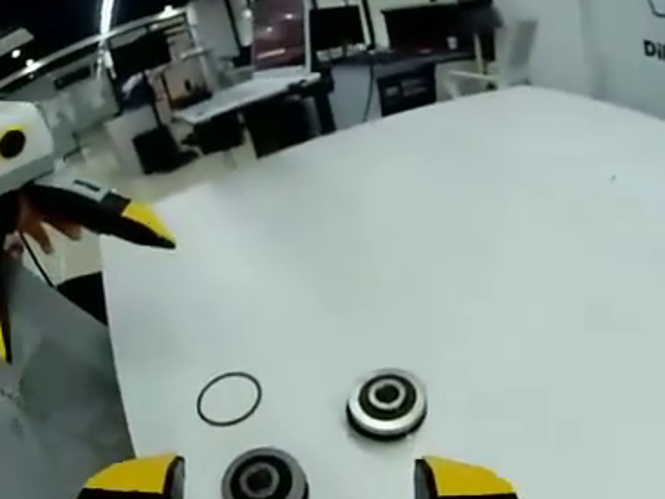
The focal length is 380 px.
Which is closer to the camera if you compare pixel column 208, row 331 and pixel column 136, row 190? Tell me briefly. Pixel column 208, row 331, it seems.
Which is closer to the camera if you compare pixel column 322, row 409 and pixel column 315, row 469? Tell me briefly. Pixel column 315, row 469, it seems.
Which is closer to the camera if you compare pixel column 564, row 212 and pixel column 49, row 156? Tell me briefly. Pixel column 49, row 156, it seems.
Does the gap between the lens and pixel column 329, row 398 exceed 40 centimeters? No
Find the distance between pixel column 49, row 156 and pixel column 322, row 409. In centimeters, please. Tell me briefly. Around 26.1 centimeters, point to point.
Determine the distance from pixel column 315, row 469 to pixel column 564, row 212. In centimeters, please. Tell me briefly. They're about 34.3 centimeters apart.
